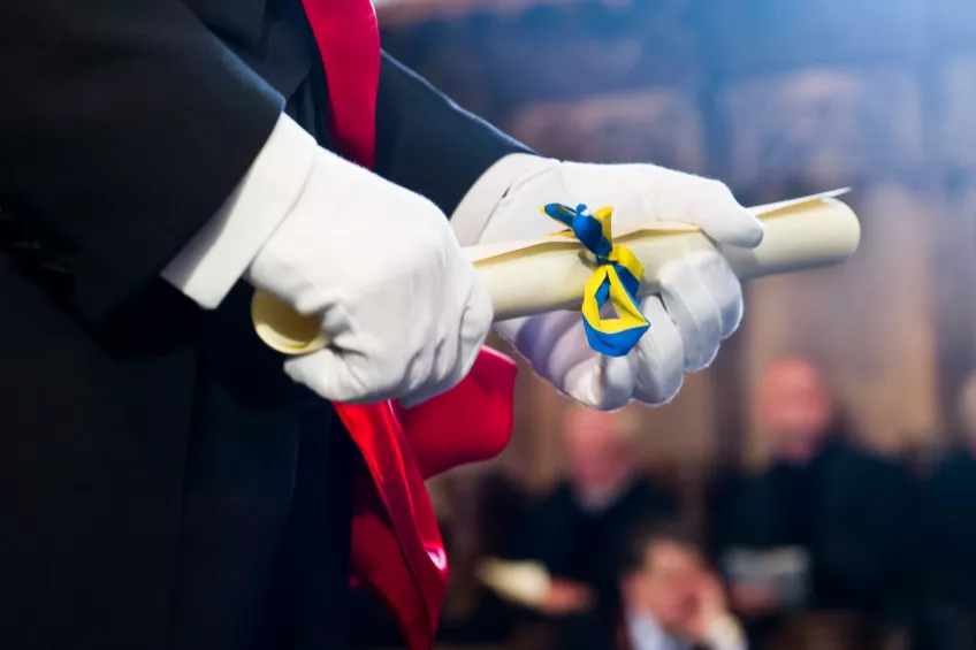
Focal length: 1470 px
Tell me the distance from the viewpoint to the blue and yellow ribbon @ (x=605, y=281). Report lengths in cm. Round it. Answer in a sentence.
In this image, the depth of the blue and yellow ribbon @ (x=605, y=281) is roughly 74 cm.

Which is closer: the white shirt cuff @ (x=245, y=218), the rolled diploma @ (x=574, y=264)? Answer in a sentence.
Comparing the white shirt cuff @ (x=245, y=218) and the rolled diploma @ (x=574, y=264), the smaller distance from the camera belongs to the white shirt cuff.

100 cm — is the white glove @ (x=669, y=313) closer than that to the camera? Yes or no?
Yes

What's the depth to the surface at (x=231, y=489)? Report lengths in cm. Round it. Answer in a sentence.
In this image, the depth of the surface at (x=231, y=489) is roughly 68 cm.

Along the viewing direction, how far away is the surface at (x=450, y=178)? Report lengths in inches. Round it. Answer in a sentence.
The surface at (x=450, y=178) has a depth from the camera of 33 in.

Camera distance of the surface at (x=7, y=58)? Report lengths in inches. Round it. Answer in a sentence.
The surface at (x=7, y=58) lies at roughly 24 in from the camera.

